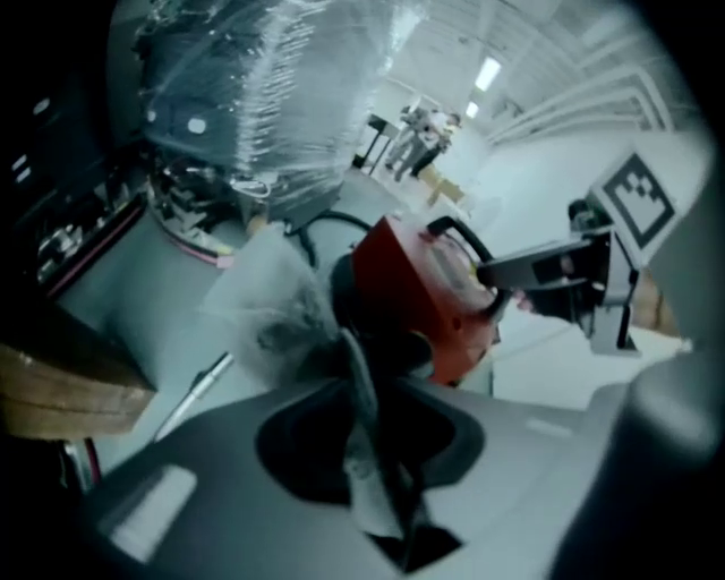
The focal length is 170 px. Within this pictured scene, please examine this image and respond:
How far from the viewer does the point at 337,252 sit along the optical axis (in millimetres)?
722

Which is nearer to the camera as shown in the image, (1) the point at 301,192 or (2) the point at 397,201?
(1) the point at 301,192

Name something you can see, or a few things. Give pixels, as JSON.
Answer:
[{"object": "red vacuum cleaner", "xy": [425, 300]}, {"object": "dust bag", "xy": [273, 307]}]

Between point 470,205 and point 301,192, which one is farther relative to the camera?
point 470,205

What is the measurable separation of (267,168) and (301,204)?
221mm

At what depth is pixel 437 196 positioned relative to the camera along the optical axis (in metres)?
2.773

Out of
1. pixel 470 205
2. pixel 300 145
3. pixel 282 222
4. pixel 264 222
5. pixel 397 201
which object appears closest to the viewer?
pixel 300 145

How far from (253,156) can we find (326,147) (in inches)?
9.42

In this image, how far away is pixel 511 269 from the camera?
11.2 centimetres

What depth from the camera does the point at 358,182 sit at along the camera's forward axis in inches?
49.69

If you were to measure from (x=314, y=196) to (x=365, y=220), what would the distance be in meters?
0.456

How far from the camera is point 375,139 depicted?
4.152 ft

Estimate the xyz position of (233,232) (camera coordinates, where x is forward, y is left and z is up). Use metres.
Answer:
(0.511, 0.472, 0.208)

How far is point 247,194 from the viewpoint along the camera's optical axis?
13.18 inches

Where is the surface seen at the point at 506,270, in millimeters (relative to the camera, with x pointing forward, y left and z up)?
(117, -118, 17)

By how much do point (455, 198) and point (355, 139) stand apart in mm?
3055

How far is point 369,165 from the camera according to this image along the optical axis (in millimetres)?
1698

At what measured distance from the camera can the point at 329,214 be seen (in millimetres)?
798
